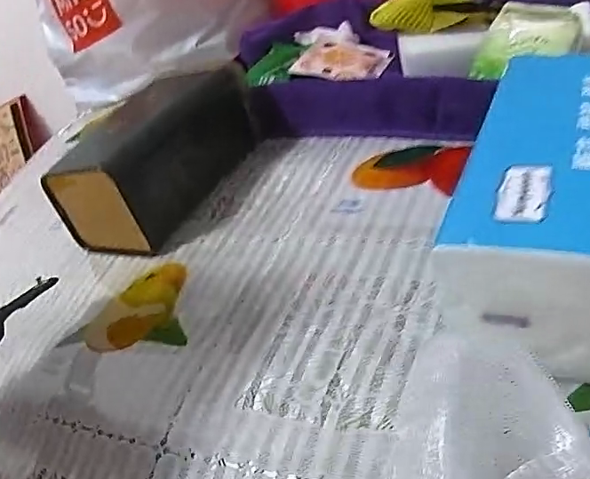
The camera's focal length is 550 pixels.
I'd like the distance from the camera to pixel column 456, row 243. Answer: About 0.150 m
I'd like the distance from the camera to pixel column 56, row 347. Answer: About 0.276 m
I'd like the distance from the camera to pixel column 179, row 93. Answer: About 0.324 m
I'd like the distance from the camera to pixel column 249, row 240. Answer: About 0.285 m
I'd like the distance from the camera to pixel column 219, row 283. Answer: About 0.264 m
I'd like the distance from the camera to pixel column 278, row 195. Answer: About 0.310 m
